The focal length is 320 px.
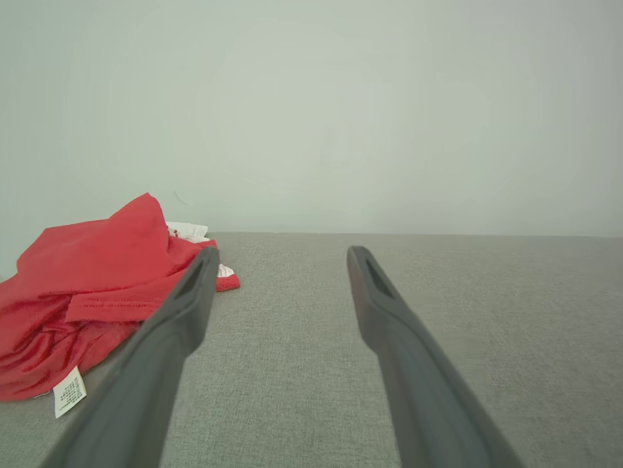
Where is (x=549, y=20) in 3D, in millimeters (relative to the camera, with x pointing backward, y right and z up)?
(-546, 387, 348)

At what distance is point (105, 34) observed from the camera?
54.5 centimetres

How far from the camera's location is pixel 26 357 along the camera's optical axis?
0.224 meters

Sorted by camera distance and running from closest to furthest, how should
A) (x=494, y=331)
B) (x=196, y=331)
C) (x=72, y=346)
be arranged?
(x=196, y=331), (x=72, y=346), (x=494, y=331)

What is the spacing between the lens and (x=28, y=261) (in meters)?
0.283

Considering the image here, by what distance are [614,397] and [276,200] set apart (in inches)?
21.66

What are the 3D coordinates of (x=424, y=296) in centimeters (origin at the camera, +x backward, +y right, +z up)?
(-34.1, 11.8, -6.5)

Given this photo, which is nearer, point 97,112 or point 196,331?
point 196,331

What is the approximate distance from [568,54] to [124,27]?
0.770 metres

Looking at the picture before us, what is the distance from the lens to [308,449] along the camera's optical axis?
20.4 cm

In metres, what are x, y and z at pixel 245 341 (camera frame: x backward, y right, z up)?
(-0.282, -0.060, -0.099)

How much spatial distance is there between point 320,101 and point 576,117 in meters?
0.458

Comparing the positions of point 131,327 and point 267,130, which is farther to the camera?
point 267,130

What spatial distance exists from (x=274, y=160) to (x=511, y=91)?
0.436 m

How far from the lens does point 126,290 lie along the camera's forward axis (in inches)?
10.20

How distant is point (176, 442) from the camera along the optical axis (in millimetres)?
202

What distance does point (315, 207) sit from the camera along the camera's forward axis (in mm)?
667

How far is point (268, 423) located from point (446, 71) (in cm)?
60.8

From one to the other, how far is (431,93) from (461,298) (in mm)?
405

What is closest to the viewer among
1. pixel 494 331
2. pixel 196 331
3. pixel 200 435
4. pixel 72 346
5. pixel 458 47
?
pixel 196 331

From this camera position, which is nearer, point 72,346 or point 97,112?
point 72,346

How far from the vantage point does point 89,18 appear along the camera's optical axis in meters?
0.535

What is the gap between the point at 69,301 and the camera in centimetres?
24.8
